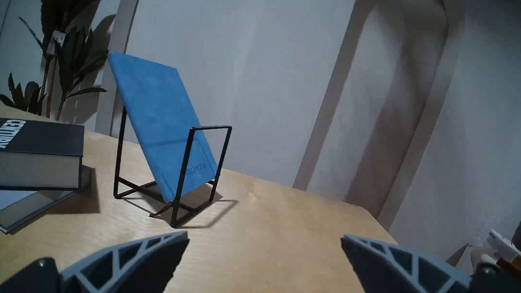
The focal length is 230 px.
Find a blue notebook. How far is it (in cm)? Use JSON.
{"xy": [163, 118], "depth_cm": 33.8}
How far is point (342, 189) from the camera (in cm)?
173.0
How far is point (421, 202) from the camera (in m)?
1.56
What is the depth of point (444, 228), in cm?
163.2
